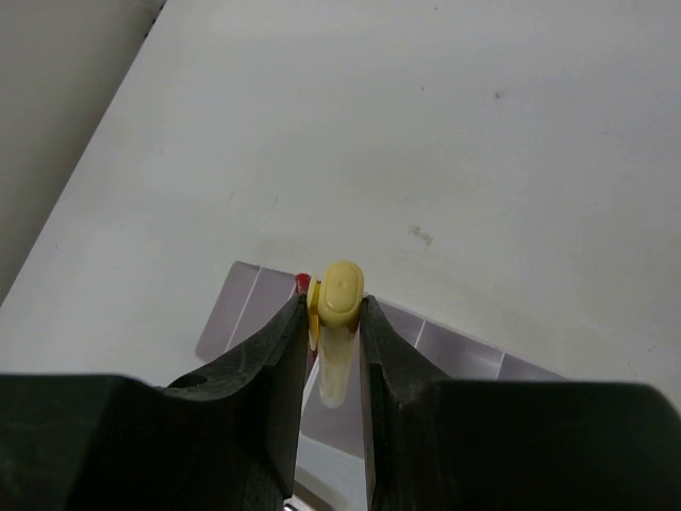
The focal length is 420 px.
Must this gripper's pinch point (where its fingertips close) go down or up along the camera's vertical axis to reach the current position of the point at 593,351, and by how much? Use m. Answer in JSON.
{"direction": "down", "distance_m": 0.060}

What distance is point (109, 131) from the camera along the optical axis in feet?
2.058

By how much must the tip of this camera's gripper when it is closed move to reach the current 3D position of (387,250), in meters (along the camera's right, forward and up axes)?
(0.043, 0.264, 0.021)

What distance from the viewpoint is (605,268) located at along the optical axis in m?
0.344

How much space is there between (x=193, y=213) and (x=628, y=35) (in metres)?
0.505

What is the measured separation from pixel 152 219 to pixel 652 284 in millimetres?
541

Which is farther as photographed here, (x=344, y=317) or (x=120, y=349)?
(x=120, y=349)

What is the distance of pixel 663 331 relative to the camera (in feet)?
1.038

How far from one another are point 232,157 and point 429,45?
271mm

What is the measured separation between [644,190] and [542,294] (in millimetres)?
125

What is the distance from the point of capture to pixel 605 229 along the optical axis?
35.3 centimetres

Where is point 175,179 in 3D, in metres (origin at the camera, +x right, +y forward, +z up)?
(-0.229, 0.546, 0.096)

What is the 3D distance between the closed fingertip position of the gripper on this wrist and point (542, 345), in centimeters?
25.9

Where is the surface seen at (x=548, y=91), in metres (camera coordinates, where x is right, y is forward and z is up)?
(0.197, 0.411, 0.160)

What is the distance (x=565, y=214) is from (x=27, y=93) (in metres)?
0.717

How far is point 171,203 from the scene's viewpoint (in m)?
0.533

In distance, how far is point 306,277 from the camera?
295 millimetres

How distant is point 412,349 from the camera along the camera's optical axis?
0.095 m

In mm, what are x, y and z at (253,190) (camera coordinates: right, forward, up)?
(-114, 495, 74)

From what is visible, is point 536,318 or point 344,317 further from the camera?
point 536,318

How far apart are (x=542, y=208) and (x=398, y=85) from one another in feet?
0.703

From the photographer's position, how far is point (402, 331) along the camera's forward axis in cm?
27.1

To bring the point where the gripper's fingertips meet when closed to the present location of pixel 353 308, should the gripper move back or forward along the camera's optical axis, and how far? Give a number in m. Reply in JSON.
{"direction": "back", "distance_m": 0.018}

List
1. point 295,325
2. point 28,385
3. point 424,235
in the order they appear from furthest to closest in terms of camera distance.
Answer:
point 424,235 → point 295,325 → point 28,385

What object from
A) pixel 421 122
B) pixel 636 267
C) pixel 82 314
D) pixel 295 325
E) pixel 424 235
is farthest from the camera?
pixel 82 314

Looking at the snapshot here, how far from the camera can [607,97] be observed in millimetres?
390
